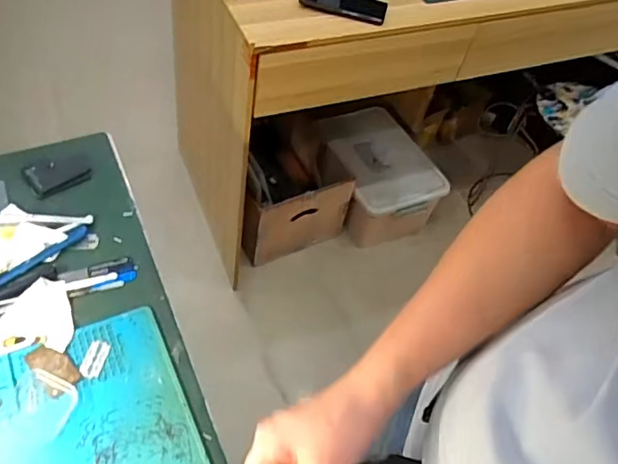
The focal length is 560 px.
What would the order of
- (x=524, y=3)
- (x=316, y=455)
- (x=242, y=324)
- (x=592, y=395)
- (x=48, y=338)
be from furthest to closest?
(x=242, y=324)
(x=524, y=3)
(x=48, y=338)
(x=316, y=455)
(x=592, y=395)

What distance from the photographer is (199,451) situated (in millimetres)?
558

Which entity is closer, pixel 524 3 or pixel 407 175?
pixel 524 3

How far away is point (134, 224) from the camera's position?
71.2 centimetres

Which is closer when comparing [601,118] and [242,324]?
[601,118]

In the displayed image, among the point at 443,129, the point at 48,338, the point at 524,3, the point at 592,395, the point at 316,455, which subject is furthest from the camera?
the point at 443,129

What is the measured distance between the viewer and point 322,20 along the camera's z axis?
3.377 feet

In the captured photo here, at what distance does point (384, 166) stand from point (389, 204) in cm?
15.9

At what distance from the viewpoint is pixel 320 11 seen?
3.427 ft

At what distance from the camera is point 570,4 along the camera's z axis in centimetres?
118.3

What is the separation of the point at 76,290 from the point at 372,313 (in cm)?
112.8

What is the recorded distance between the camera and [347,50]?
103.6 cm

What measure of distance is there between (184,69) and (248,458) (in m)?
1.196

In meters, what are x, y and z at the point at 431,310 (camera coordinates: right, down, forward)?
(0.087, 0.056, 0.421)

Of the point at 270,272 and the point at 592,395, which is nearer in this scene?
the point at 592,395

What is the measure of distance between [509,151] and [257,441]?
1.897 metres

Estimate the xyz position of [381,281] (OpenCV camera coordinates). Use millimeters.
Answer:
(207, 144, 1689)

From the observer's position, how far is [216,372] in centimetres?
143.3

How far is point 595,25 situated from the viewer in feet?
4.020

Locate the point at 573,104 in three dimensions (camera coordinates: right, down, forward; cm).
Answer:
(68.3, -33.6, 152.4)

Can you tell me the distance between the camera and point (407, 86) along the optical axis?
46.30 inches

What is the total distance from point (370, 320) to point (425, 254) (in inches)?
10.55

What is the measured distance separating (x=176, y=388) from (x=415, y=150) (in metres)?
1.323
